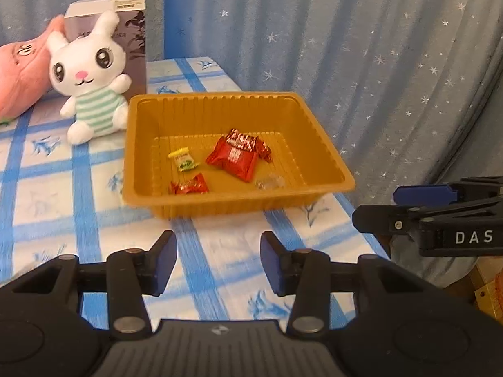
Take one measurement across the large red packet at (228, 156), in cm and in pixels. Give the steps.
True span ~ 6.4 cm
Edge pixels: (214, 149), (254, 168)
Span in pixels = sqrt((254 - 214)**2 + (168 - 149)**2) = 44 px
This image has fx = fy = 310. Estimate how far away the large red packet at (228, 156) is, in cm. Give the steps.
Distance from the camera = focal length * true span / span in pixels = 310 * 6.4 / 44 = 45.1 cm
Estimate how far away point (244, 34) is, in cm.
68.9
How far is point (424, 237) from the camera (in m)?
0.14
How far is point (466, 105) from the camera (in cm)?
83.1
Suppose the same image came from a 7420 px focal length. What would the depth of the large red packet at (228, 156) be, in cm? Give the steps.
Distance from the camera = focal length * true span / span in pixels = 7420 * 6.4 / 44 = 1079.3 cm
